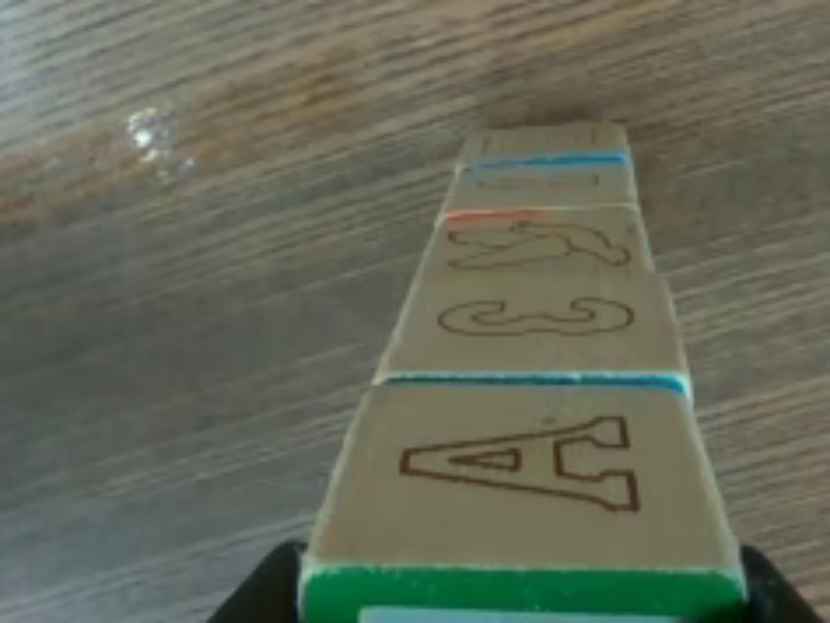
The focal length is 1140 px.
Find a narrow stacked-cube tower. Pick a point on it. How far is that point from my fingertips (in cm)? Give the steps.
Where the fingertips would meet: pixel (519, 600), depth ≈ 9.5 cm
Narrow stacked-cube tower: pixel (520, 582), depth ≈ 7.6 cm
Forward = object depth − fingertip depth = 7.6 − 9.5 = -1.9 cm
Right of the fingertips ≈ 0.0 cm
Down from the fingertips ≈ -0.8 cm
Distance = √(forward² + right² + down²) = √((-1.9)² + 0.0² + (-0.8)²) = 2.1 cm
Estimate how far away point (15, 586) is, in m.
0.251
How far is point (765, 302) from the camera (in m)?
0.228
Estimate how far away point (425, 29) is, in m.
0.218
